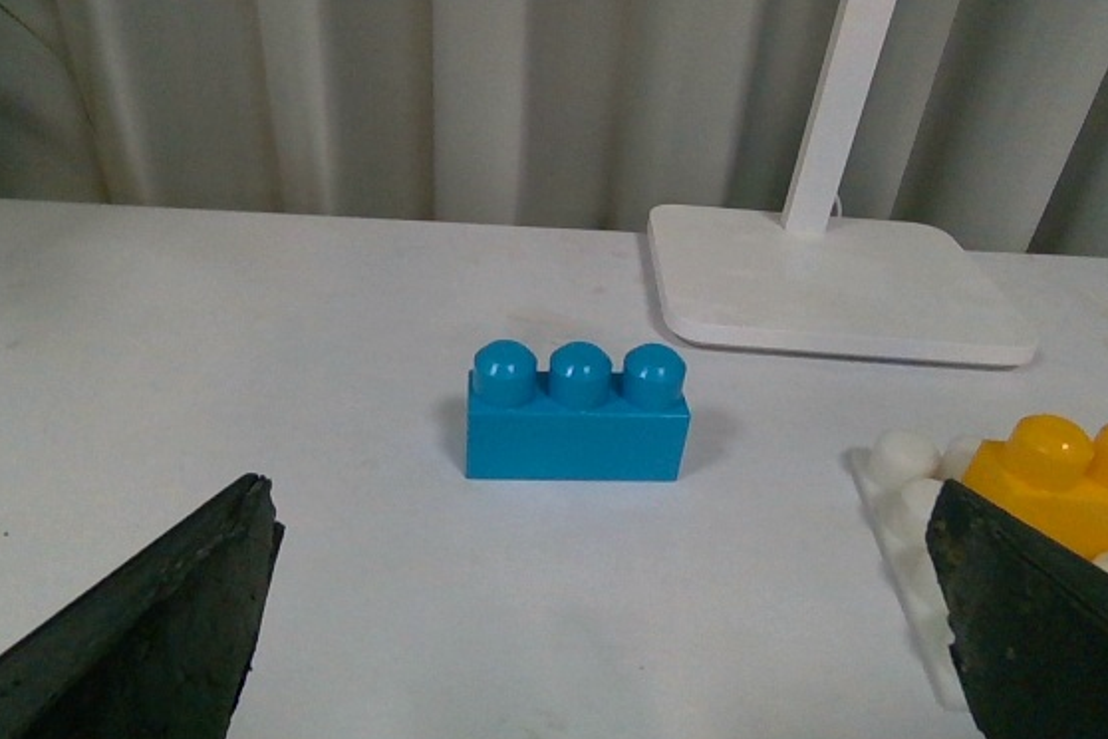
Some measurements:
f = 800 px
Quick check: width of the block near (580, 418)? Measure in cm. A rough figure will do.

Approximately 6 cm.

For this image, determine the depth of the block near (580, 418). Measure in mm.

Approximately 328 mm.

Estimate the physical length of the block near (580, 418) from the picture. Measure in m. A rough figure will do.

Approximately 0.09 m.

